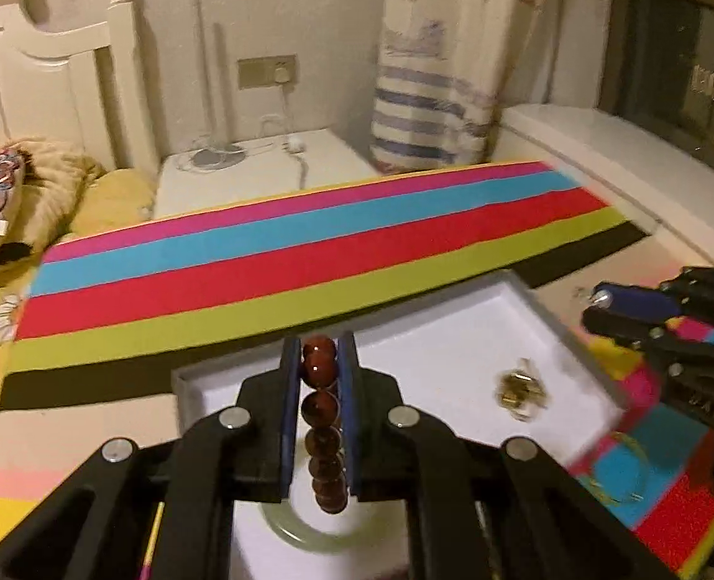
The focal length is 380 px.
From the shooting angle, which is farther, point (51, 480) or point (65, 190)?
point (65, 190)

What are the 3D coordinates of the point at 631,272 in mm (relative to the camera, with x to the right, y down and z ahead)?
(343, -11, 388)

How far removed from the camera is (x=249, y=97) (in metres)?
0.966

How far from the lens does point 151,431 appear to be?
0.773 ft

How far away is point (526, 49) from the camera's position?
0.613 meters

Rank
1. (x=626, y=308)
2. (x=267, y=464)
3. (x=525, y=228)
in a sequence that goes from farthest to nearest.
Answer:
1. (x=525, y=228)
2. (x=626, y=308)
3. (x=267, y=464)

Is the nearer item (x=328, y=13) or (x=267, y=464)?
(x=267, y=464)

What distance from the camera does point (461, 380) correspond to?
282 millimetres

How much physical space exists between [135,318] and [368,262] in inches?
9.35

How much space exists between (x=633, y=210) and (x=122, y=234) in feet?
2.410

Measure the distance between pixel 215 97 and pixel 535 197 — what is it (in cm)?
88.1

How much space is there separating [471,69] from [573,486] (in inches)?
30.82

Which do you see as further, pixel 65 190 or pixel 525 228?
pixel 65 190

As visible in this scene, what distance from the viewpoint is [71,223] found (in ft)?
2.306

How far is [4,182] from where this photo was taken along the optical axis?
51.1cm

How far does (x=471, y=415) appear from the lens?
0.259 meters

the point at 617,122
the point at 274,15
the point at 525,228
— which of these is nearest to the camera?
the point at 525,228

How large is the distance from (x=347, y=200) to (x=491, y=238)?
0.189 meters

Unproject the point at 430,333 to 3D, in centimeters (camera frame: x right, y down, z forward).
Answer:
(6.2, 3.7, 31.7)

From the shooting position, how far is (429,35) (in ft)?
2.368

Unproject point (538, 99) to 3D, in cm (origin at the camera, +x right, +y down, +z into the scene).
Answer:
(43.0, -42.2, 73.0)

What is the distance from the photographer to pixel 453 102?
798 mm

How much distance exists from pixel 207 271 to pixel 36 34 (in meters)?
0.916
